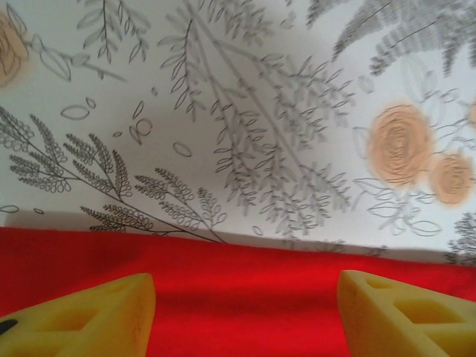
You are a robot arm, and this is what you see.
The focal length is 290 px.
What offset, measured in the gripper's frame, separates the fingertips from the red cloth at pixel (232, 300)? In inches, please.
left 0.2 inches / down 1.2 inches / forward 0.8 inches
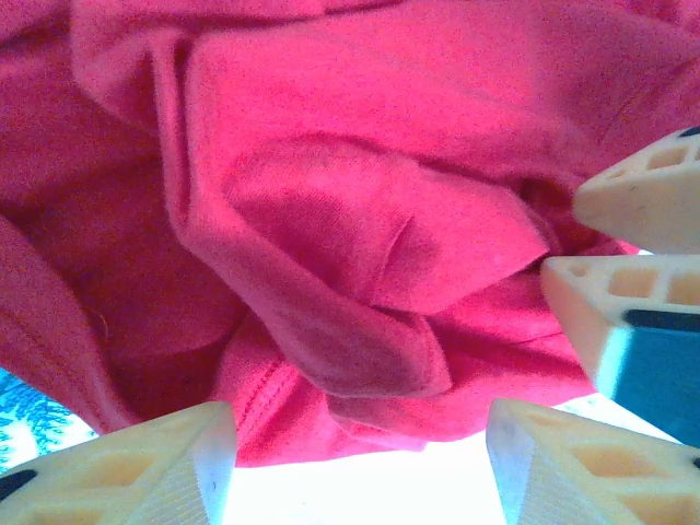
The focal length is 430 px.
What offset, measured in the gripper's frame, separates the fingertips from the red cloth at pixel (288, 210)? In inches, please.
left 0.8 inches / up 1.4 inches / forward 1.5 inches
